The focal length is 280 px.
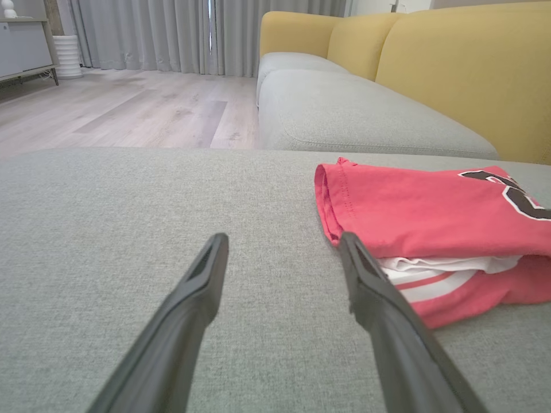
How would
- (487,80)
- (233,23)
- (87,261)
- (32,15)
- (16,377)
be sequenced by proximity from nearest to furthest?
(16,377), (87,261), (487,80), (32,15), (233,23)

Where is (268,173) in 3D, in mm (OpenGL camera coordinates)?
(-8, 38, -328)

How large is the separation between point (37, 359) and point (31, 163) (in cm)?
30.2

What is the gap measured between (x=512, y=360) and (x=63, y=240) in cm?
31.8

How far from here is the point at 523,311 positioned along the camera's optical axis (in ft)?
0.589

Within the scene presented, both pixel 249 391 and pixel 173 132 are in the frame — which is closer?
pixel 249 391

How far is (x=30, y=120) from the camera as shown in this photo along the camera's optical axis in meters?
1.583

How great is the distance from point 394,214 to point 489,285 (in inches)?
3.13

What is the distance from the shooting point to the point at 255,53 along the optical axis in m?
3.301

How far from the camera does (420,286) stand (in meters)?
0.163

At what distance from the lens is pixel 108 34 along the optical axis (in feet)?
10.245

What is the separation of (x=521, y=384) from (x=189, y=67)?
3.821 meters

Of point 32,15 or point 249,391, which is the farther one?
point 32,15

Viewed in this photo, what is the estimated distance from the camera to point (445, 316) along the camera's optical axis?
0.163 m

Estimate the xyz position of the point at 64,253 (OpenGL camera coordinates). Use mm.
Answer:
(-154, -34, -203)

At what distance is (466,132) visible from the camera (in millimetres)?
696

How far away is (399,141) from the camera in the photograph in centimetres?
60.8

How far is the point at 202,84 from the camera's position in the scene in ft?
9.198

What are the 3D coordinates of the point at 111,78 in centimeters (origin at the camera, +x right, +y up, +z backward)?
(-161.1, 126.0, -278.4)

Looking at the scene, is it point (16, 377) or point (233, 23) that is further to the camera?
point (233, 23)

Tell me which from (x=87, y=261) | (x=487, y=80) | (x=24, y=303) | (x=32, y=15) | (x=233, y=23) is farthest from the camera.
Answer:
(x=233, y=23)

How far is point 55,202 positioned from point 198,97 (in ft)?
7.501

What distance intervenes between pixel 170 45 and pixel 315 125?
131.08 inches
